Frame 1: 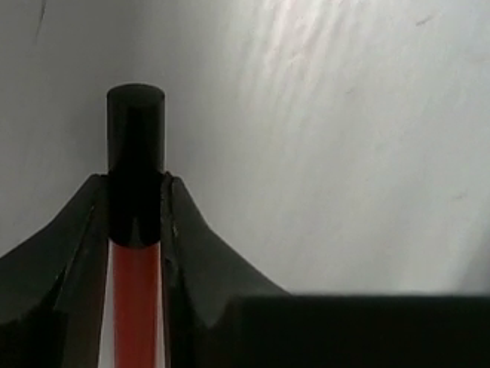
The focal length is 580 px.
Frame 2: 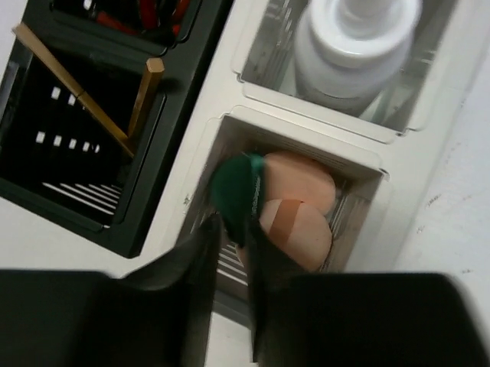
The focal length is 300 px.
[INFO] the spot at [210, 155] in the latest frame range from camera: 14.0 cm
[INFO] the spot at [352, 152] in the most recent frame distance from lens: 12.6 cm
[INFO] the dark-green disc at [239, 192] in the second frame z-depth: 14.6 cm
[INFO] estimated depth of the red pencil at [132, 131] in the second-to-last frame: 12.7 cm
